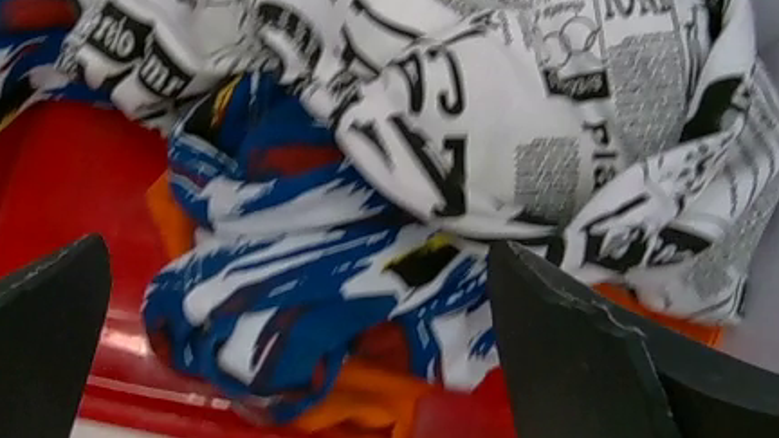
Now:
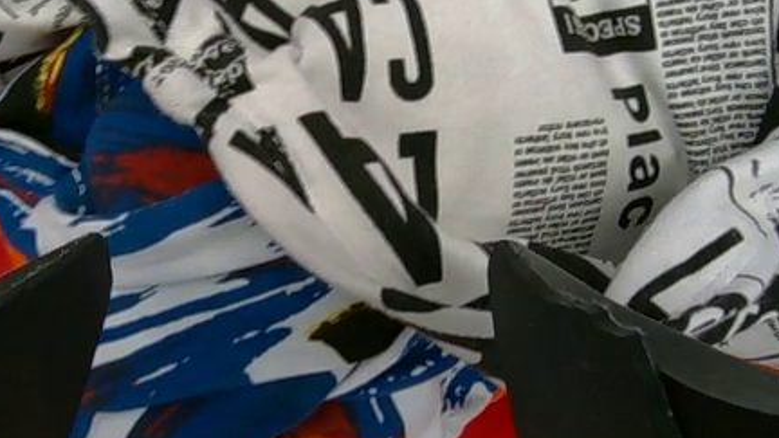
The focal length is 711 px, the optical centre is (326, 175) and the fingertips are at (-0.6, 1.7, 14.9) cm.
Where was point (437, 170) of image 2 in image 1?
[466, 158]
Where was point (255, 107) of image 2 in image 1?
[362, 110]
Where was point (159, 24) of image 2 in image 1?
[310, 65]
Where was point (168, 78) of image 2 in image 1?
[314, 94]
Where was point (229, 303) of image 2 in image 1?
[331, 245]
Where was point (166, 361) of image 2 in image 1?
[289, 281]
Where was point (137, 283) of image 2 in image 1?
[273, 231]
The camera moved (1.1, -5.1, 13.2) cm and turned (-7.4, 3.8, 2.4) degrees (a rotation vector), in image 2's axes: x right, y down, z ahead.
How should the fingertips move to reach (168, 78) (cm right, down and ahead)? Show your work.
Match in image 1: (314, 94)
Lens distortion: small
Without the rotation = (314, 94) rotated by (7.4, -3.8, -2.4) degrees = (260, 0)
Shift in x = 260 − 168 = 92 px
Pixels from centre = 260 − 326 = -66 px
Depth = (focal length × move right − pixels from centre × move ahead) ÷ shift = (711 × 1.1 − (-66) × 13.2) ÷ 92 = (782.1 − (-871.2)) ÷ 92 = 1653.3 ÷ 92 = 18.0 cm
Right of the camera = (x − centre x) × depth ÷ focal length = (168 − 326) × 18.0 ÷ 711 = -4.0 cm
Down from the camera = (y − centre y) × depth ÷ focal length = (78 − 175) × 18.0 ÷ 711 = -2.5 cm
Offset = (right, down, depth) − fingertips = (-4.0, -2.5, 18.0) − (-0.6, 1.7, 14.9) = (-3.4, -4.2, 3.1) cm
Is that point where the fingertips would close? no
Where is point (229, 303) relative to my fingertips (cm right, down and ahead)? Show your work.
Match in image 1: (331, 245)
Lens distortion: small
Without the rotation = (331, 245) rotated by (7.4, -3.8, -2.4) degrees = (285, 154)
Shift in y = 154 − 303 = -149 px
Pixels from centre = 154 − 175 = -21 px
Depth = (focal length × move down − pixels from centre × move ahead) ÷ shift = (711 × (-5.1) − (-21) × 13.2) ÷ (-149) = (-3626.1 − (-277.2)) ÷ (-149) = -3348.9 ÷ (-149) = 22.5 cm
Right of the camera = (x − centre x) × depth ÷ focal length = (229 − 326) × 22.5 ÷ 711 = -3.1 cm
Down from the camera = (y − centre y) × depth ÷ focal length = (303 − 175) × 22.5 ÷ 711 = 4.1 cm
Offset = (right, down, depth) − fingertips = (-3.1, 4.1, 22.5) − (-0.6, 1.7, 14.9) = (-2.5, 2.4, 7.6) cm
Is that point where the fingertips would close? no
